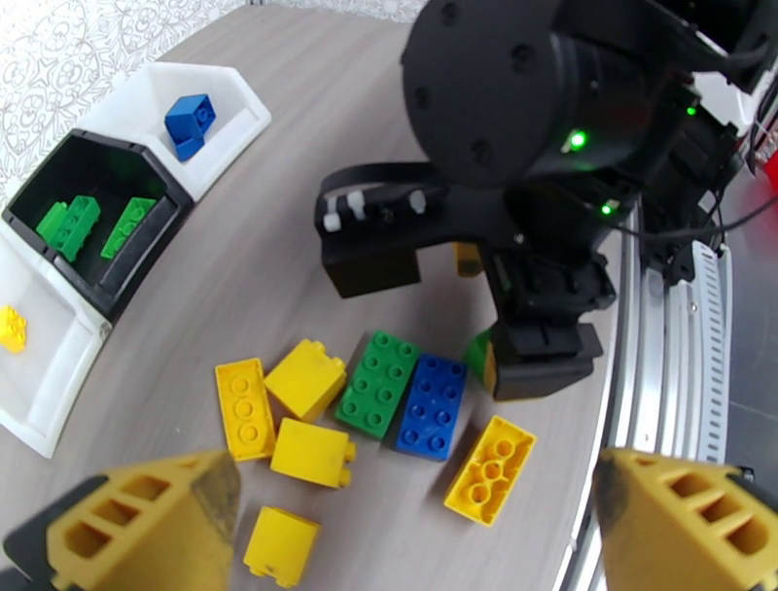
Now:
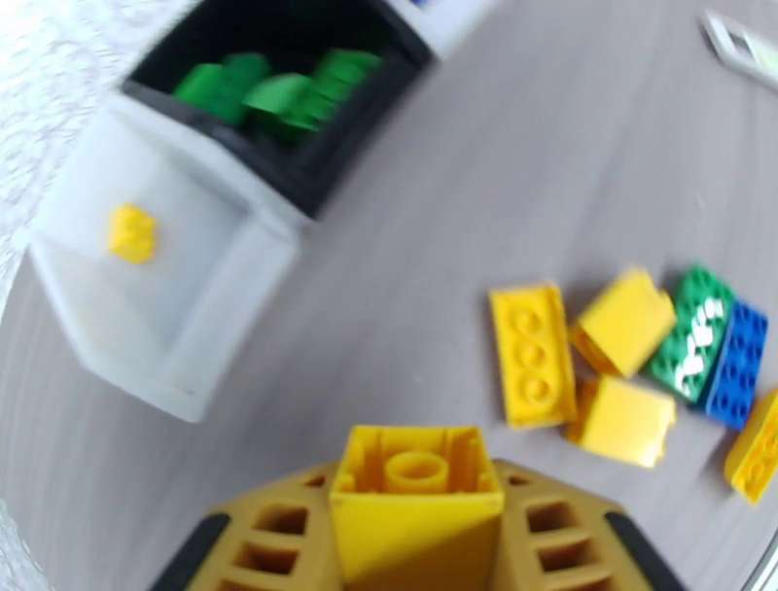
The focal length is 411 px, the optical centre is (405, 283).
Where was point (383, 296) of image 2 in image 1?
[156, 375]
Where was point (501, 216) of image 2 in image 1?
[230, 315]
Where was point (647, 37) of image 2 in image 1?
[384, 148]
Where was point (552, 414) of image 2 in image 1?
[260, 450]
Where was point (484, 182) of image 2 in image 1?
[222, 291]
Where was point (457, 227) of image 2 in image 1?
[201, 325]
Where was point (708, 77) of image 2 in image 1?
hidden
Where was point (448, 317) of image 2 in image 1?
[194, 387]
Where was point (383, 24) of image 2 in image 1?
[158, 178]
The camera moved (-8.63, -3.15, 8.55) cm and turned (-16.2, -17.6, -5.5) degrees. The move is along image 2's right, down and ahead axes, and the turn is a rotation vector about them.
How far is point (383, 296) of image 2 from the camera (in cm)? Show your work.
Same point in image 1: (156, 375)
Lens distortion: too large to triangulate
Estimated depth ≈ 20.9 cm
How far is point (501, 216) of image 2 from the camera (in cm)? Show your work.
Same point in image 1: (230, 315)
Lens distortion: too large to triangulate
Estimated depth ≈ 21.0 cm
